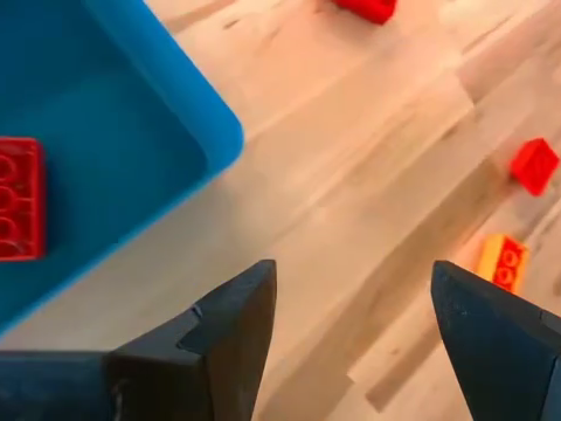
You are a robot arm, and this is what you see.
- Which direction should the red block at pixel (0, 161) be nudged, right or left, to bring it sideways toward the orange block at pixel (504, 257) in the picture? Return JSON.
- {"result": "right"}
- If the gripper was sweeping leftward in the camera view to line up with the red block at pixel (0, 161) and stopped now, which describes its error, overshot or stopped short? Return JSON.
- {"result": "stopped short"}
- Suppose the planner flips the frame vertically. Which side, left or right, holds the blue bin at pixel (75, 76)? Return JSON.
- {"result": "left"}
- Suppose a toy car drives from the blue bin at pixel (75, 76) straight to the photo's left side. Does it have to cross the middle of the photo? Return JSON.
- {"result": "no"}
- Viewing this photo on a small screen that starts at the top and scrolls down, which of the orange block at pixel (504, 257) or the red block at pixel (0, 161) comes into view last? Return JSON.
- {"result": "the orange block"}
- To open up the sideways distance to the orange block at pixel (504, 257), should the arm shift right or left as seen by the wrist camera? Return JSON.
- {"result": "left"}
